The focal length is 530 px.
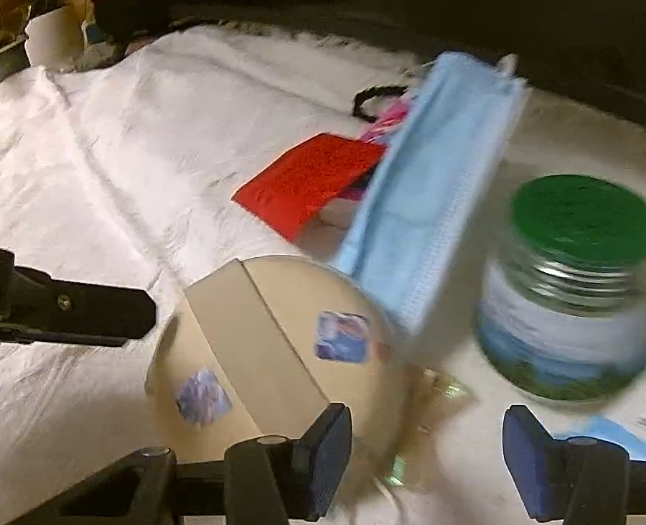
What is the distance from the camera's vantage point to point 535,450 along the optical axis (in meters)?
0.09

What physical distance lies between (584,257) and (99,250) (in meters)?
0.31

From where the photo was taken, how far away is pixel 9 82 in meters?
0.63

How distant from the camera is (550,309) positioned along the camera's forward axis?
0.620 ft

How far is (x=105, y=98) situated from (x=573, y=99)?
461 millimetres

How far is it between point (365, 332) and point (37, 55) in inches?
33.72

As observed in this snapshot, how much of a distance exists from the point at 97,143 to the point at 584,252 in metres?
0.44

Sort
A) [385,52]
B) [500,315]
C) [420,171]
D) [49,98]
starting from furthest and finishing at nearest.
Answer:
[49,98], [385,52], [420,171], [500,315]

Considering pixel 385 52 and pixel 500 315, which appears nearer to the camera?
pixel 500 315

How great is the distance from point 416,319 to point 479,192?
0.213 ft

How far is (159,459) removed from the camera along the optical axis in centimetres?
8.8

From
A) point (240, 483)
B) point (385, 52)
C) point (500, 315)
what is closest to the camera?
point (240, 483)

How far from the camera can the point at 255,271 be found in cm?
21.0

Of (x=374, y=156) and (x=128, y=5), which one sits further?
(x=128, y=5)

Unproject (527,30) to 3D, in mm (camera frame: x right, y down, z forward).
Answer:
(117, -142, 284)

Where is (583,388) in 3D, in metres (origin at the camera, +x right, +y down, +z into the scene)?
(0.105, 0.051, 0.197)

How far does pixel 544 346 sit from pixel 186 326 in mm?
141

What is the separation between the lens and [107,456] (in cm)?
23.0

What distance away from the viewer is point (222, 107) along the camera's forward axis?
16.70 inches

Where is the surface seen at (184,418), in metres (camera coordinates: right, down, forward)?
(-0.054, 0.057, 0.193)

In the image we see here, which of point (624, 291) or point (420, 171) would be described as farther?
point (420, 171)

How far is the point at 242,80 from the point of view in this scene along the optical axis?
1.488ft

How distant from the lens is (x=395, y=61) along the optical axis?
1.347 feet
